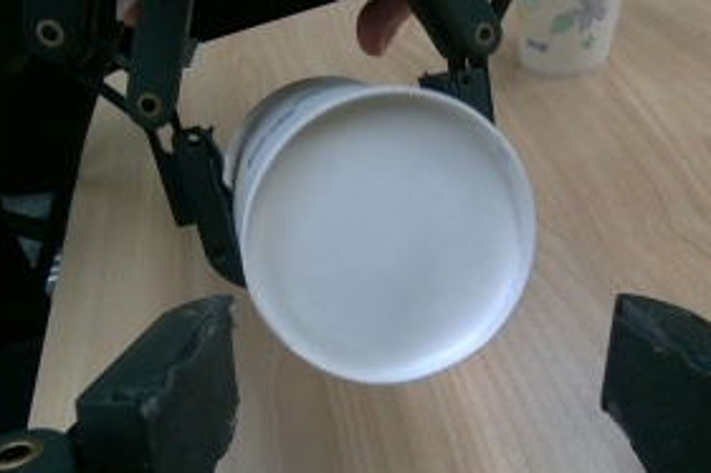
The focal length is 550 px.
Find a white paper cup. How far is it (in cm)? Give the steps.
Position in the image: (375, 175)
Endpoints: (379, 87), (379, 383)
Size in pixels = 383 − 87 = 296 px
Physical size ≈ 5.5 cm
Distance from the camera = focal length × physical size ÷ size in pixels = 550 × 5.5 ÷ 296 = 10.2 cm
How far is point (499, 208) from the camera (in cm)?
10.4
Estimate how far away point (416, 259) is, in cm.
10.5
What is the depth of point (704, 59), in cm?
31.6
